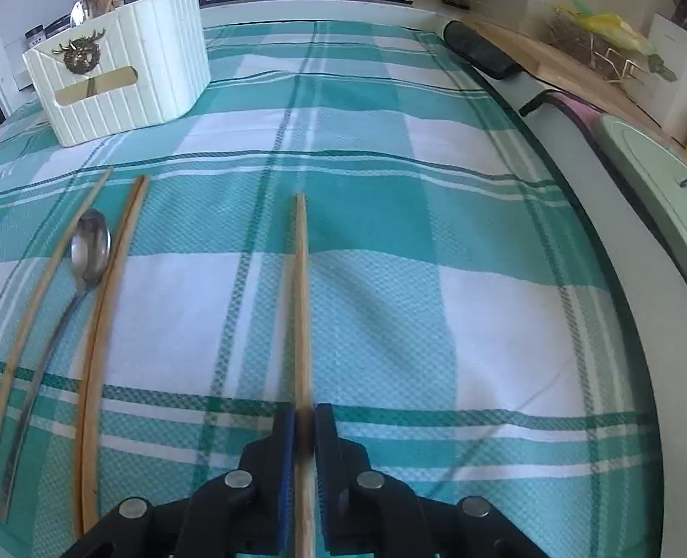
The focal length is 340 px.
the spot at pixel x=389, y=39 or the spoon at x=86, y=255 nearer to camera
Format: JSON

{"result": "spoon at x=86, y=255"}

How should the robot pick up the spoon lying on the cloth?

Grip it by the handle

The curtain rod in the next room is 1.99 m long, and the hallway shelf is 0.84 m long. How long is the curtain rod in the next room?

The curtain rod is 1.99 m long.

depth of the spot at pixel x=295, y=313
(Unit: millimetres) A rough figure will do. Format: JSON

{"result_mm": 150}

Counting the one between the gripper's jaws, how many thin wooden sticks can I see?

Four

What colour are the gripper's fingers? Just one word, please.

Black

